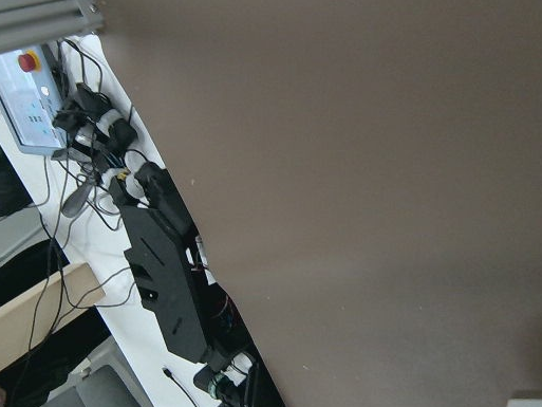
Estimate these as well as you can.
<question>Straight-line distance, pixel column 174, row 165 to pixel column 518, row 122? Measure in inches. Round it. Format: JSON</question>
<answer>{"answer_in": 15}</answer>
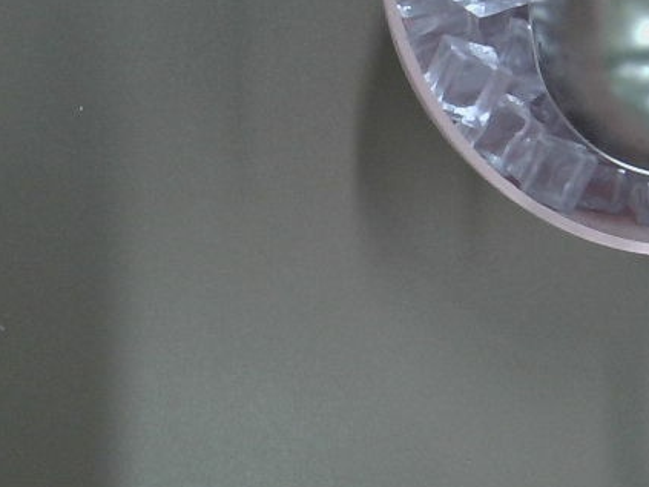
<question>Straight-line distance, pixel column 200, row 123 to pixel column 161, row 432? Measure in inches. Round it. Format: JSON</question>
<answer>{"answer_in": 5}</answer>
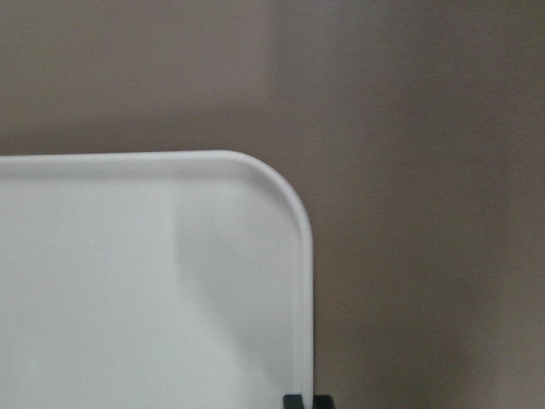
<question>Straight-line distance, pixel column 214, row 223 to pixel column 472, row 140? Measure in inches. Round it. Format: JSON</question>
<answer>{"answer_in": 5}</answer>
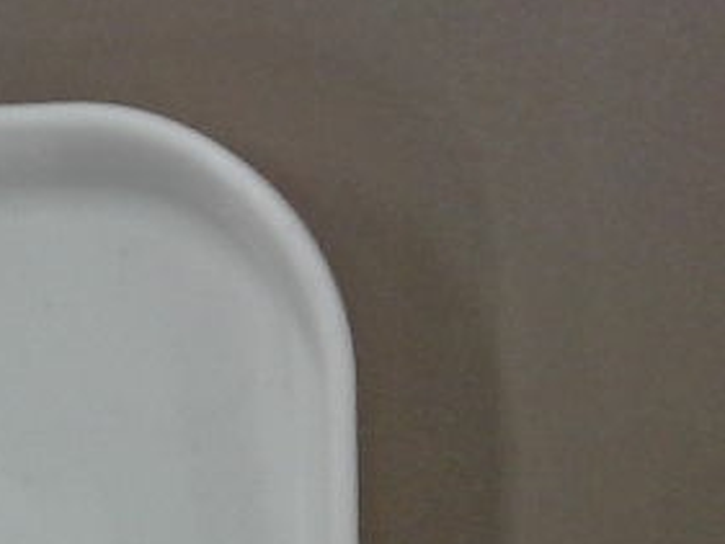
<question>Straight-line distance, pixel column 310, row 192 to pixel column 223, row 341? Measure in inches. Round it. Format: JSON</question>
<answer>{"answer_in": 1}</answer>
